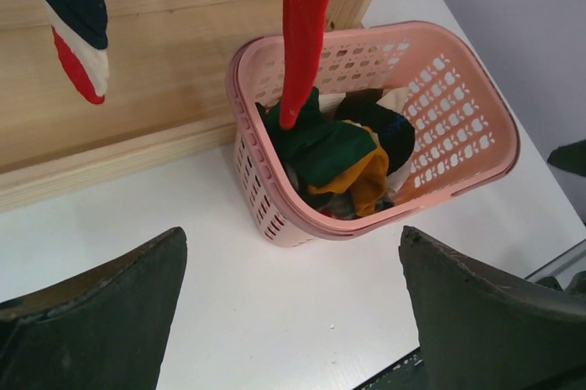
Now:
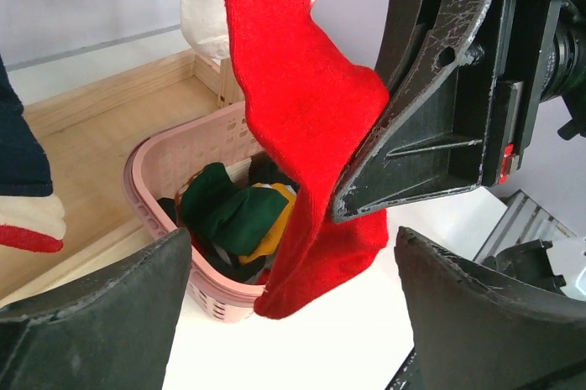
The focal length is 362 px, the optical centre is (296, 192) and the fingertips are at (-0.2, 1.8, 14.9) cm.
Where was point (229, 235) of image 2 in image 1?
[307, 161]
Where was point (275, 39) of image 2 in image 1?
out of view
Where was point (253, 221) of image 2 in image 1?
[334, 155]
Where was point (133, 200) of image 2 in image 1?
[232, 94]
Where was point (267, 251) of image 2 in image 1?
[337, 189]
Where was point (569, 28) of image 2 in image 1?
out of view
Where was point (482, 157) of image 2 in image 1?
out of view
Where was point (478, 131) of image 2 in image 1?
out of view
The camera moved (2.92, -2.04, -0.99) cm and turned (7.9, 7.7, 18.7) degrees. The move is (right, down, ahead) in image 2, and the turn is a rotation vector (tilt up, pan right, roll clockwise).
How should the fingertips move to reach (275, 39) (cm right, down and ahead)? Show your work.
Same point in image 1: out of view, so can't triangulate
Depth by eye ≈ 13.3 cm
Right of the camera = (x - centre x) · depth / focal length = (275 - 296) · 13.3 / 362 = -0.8 cm
Down from the camera = (y - centre y) · depth / focal length = (39 - 192) · 13.3 / 362 = -5.6 cm
Offset = (right, down, depth) - fingertips = (-0.8, -5.6, 13.3) - (-0.2, 1.8, 14.9) = (-0.6, -7.4, -1.6) cm
Between the fingers? no
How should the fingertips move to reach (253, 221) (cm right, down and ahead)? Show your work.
Same point in image 1: (334, 155)
Lens distortion: small
Without the rotation = (334, 155) rotated by (-7.9, -7.7, -18.7) degrees = (280, 202)
Parallax in x = 280 - 253 = 27 px
Pixels from centre = 280 - 296 = -16 px
Depth = (focal length · move right - pixels from centre · move ahead) / parallax = (362 · 2.92 - (-16) · (-0.99)) / 27 = (1057.04 - 15.84) / 27 = 1041.2 / 27 = 38.6 cm
Right of the camera = (x - centre x) · depth / focal length = (253 - 296) · 38.6 / 362 = -4.6 cm
Down from the camera = (y - centre y) · depth / focal length = (221 - 192) · 38.6 / 362 = 3.1 cm
Offset = (right, down, depth) - fingertips = (-4.6, 3.1, 38.6) - (-0.2, 1.8, 14.9) = (-4.4, 1.3, 23.7) cm
Between the fingers? no
